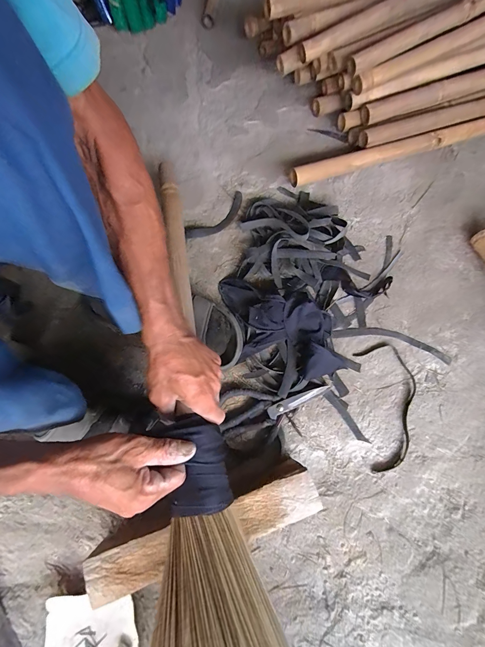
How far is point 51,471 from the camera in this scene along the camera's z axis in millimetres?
256

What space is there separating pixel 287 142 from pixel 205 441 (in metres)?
0.698

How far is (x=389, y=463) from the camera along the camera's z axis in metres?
0.466

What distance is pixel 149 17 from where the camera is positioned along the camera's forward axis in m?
0.842

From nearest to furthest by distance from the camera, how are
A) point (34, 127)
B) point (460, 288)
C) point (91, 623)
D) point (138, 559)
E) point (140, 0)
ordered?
point (34, 127), point (138, 559), point (91, 623), point (460, 288), point (140, 0)

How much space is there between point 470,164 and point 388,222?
0.881 feet

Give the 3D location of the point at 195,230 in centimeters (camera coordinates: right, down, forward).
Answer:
(-9.8, -19.2, 59.3)

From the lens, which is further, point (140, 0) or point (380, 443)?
point (140, 0)

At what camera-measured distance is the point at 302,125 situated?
28.05 inches

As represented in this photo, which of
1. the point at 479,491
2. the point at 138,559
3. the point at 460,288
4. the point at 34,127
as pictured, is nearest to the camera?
the point at 34,127

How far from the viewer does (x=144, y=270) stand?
325 mm

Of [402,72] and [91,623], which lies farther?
[402,72]

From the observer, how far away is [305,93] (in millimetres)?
751

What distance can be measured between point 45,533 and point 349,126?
977 millimetres

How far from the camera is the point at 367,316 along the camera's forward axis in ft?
1.796

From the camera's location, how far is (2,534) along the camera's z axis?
0.429m

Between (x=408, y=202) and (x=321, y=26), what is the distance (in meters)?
0.448

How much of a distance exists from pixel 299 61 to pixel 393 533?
0.918 m

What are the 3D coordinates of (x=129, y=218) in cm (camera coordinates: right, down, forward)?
(-12.4, -11.4, 31.3)

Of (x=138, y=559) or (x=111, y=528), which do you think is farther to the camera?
(x=111, y=528)

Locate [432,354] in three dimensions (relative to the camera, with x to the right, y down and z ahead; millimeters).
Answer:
(351, 57, 528)

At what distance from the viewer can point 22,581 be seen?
41.3cm

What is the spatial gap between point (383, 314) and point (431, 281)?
12.8 centimetres
